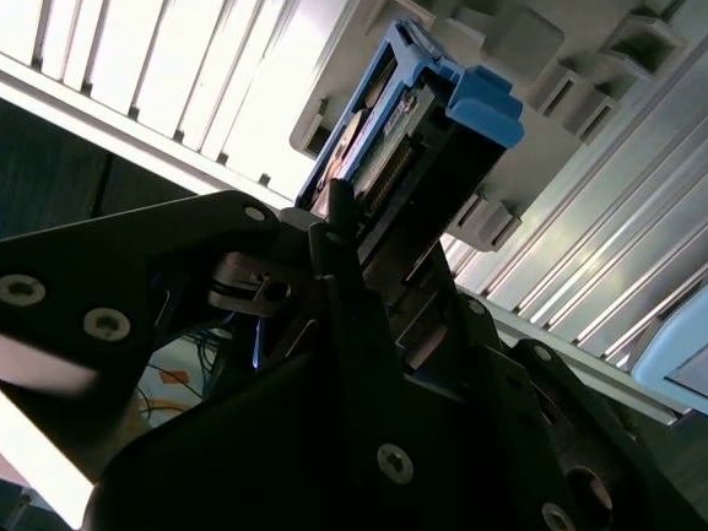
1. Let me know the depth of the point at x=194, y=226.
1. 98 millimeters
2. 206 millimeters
1
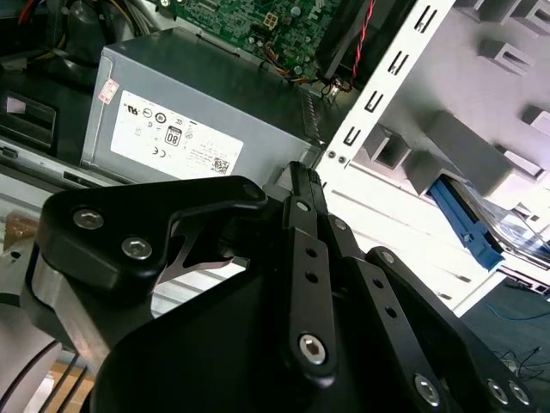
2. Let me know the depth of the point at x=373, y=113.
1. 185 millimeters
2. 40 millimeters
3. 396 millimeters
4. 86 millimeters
1
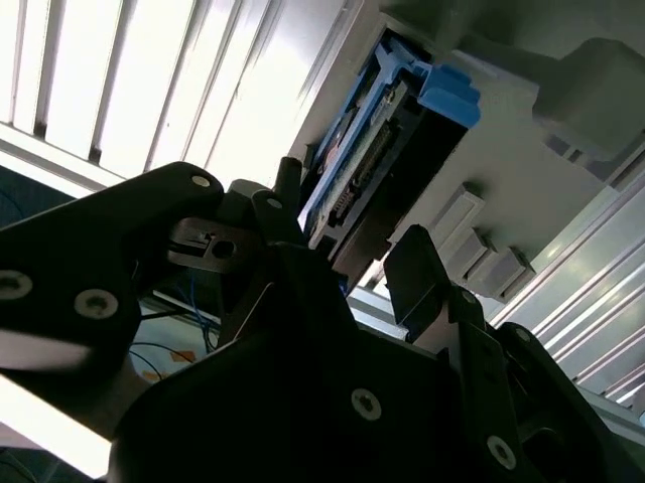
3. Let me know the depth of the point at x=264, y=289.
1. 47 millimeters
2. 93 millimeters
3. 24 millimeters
2
